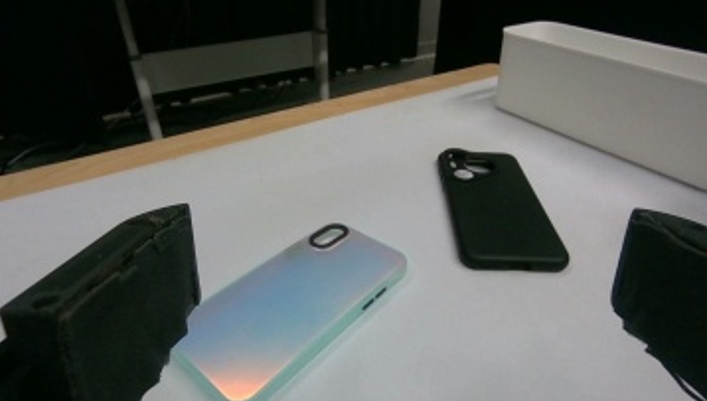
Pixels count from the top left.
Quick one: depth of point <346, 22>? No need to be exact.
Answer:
244 centimetres.
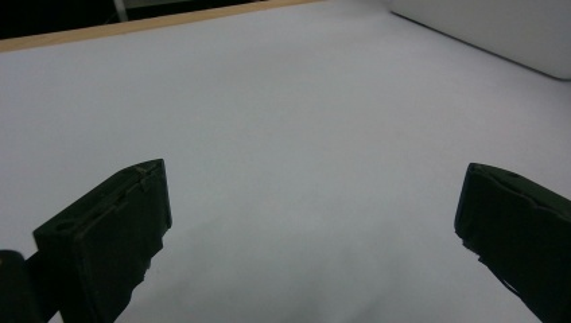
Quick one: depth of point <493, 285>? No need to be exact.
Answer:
15 centimetres.
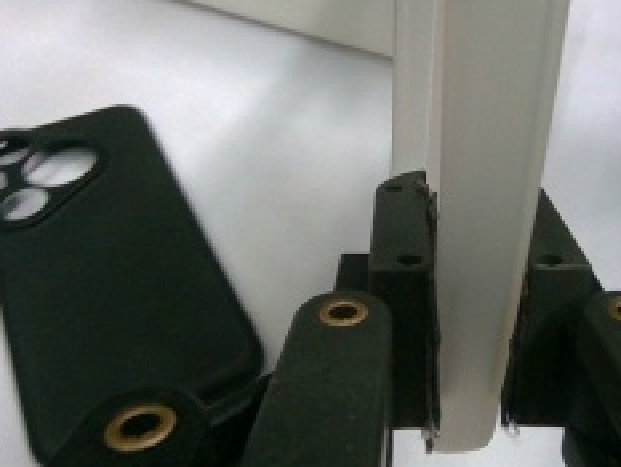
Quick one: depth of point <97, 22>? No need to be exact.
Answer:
36 centimetres.
